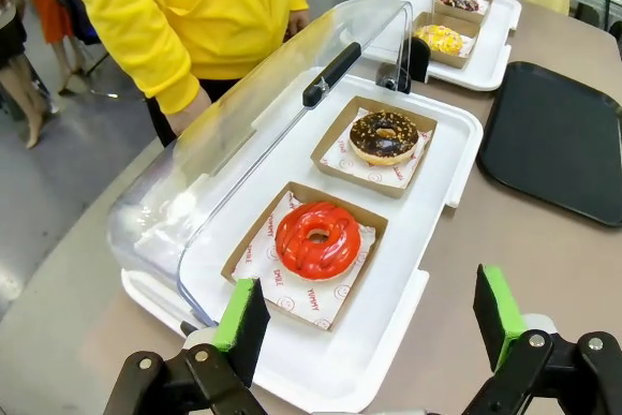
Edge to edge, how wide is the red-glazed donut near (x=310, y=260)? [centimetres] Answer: about 8.9 cm
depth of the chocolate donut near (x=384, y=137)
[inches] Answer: about 20.1 in
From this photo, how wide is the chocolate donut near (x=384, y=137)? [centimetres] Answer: about 9.1 cm
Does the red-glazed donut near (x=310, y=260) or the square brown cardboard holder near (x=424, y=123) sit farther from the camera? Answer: the square brown cardboard holder
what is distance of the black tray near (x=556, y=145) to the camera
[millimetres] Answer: about 560 mm
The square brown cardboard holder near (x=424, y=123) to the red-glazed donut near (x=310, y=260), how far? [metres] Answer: about 0.273 m
